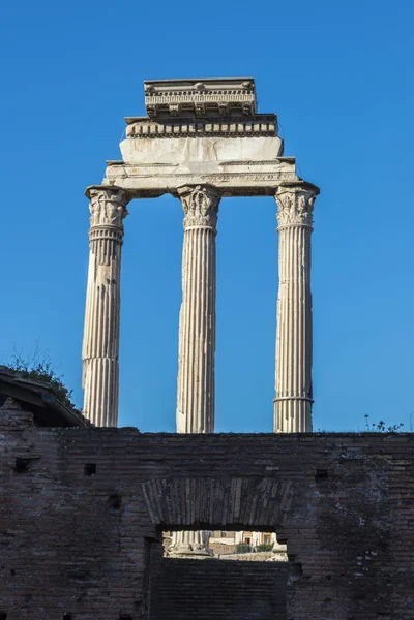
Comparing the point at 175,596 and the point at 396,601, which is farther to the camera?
the point at 175,596

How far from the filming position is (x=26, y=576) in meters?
14.9

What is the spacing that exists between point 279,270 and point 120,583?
12.8 metres

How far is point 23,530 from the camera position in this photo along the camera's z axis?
49.7ft

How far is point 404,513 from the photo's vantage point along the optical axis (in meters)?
14.7

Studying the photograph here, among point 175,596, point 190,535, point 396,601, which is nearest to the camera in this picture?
point 396,601

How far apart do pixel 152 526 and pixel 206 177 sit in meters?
13.6

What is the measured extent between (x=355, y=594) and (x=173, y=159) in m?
14.9

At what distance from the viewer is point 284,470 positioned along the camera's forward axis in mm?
14992

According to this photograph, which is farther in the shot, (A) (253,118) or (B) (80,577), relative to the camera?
(A) (253,118)

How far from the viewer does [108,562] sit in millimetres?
14859

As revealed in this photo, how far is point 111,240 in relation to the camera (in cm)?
2731

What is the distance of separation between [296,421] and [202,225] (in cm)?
460

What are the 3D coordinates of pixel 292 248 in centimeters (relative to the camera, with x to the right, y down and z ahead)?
(173, -125, 2667)

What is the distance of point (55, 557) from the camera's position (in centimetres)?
1497

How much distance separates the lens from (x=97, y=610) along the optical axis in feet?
48.3

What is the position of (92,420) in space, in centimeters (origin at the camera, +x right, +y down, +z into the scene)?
(-224, 216, 2572)

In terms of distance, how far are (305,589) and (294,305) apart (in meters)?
12.1

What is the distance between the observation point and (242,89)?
1067 inches

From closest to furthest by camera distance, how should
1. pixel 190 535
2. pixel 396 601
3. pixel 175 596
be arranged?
pixel 396 601 < pixel 175 596 < pixel 190 535

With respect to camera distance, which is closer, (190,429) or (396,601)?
(396,601)

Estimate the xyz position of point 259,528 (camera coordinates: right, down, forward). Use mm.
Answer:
(602, 2521, 15125)

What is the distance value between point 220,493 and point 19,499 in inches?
93.4
